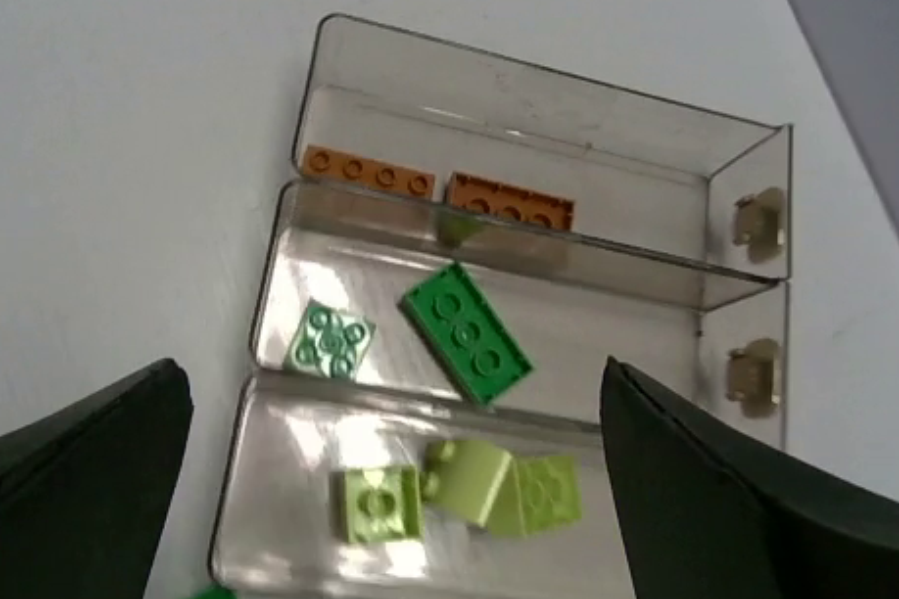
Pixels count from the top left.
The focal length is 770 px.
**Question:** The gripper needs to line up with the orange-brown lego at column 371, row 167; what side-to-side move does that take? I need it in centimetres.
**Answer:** Left 2.1 centimeters.

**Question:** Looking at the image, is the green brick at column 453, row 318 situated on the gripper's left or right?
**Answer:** Right.

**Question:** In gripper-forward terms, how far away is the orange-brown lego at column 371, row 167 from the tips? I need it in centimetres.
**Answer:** 19.9 centimeters.

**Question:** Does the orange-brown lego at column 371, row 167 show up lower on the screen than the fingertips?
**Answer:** No.

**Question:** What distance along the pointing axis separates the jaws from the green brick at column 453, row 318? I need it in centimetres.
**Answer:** 13.8 centimeters.

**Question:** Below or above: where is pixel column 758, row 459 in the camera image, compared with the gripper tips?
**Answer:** Below.

